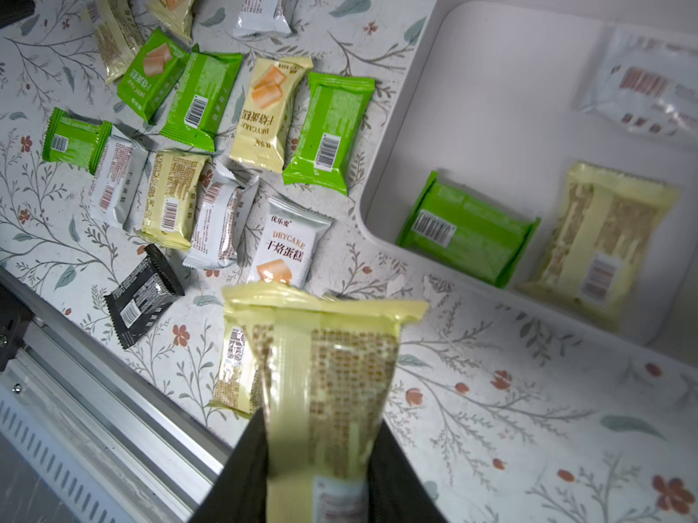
Prompt: What's the distance to the green packet located at (x=466, y=240) from the camera position?
Response: The camera is 19.7 cm from the green packet located at (x=466, y=240).

Prompt: What is the true 3D distance from the storage box located at (x=495, y=113) to the green packet located at (x=466, y=240)?
Response: I get 8.9 cm.

Prompt: What's the depth of the point at (x=346, y=79) in this frame?
Response: The point at (x=346, y=79) sits about 22.4 cm away.

Prompt: The whitish packet located at (x=666, y=99) — depth?
Response: It's 18.4 cm away.

Prompt: How far is the pale yellow packet located at (x=599, y=244) from where the picture was taken?
Response: 18.6 cm from the camera.

Prompt: The point at (x=441, y=190) further away than the point at (x=82, y=321)? Yes or no?
Response: No

Prompt: Which is closer: the storage box located at (x=495, y=113), the point at (x=396, y=458)?
Response: Going with the point at (x=396, y=458).

Prompt: Distance of the point at (x=527, y=460) from the lens?
Response: Its depth is about 20.2 cm.

